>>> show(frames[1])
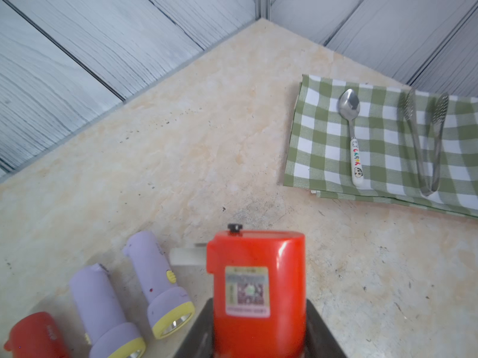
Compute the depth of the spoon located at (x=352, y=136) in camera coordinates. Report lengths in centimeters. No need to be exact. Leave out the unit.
30

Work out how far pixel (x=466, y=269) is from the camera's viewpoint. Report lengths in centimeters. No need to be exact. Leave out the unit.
22

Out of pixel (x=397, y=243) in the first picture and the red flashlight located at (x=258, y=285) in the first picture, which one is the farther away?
pixel (x=397, y=243) in the first picture

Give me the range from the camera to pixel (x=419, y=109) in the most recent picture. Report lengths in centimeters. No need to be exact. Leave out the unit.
30

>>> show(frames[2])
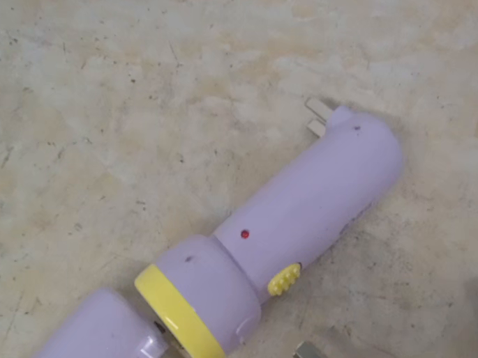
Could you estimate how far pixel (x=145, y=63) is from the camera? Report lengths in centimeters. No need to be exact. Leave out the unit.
25

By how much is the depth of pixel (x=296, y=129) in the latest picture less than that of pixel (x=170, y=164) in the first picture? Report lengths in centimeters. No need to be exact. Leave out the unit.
10

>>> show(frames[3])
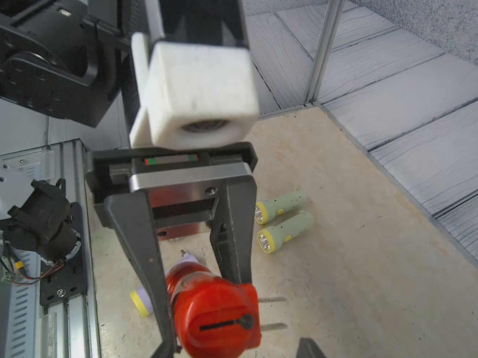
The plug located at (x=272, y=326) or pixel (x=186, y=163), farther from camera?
plug located at (x=272, y=326)

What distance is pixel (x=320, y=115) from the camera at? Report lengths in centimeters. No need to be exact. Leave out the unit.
76

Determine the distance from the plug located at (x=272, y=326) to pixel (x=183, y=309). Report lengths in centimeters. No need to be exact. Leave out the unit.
34

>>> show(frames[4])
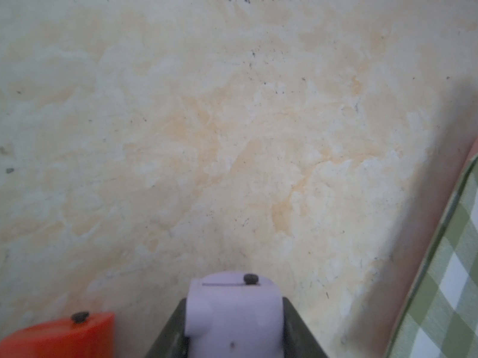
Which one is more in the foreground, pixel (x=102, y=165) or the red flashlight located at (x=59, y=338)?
red flashlight located at (x=59, y=338)

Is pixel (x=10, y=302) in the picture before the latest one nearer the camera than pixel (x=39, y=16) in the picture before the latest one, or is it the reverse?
pixel (x=39, y=16) in the picture before the latest one

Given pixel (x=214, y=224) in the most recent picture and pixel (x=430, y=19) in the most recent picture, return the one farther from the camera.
pixel (x=430, y=19) in the most recent picture

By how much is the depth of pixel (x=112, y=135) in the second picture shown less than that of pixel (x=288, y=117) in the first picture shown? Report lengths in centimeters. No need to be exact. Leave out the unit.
11

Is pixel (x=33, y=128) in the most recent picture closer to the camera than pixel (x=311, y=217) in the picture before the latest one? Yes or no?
Yes.

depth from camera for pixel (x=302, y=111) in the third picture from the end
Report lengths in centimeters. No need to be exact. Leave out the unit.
24

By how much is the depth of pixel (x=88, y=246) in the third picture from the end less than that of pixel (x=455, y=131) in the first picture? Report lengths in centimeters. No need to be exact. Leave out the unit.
6

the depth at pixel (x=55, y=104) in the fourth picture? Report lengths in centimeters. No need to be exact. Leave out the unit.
10

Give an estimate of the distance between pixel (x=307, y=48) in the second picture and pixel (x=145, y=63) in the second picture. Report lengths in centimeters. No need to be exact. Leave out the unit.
8

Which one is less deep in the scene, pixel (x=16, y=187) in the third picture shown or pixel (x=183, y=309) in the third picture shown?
pixel (x=183, y=309) in the third picture shown

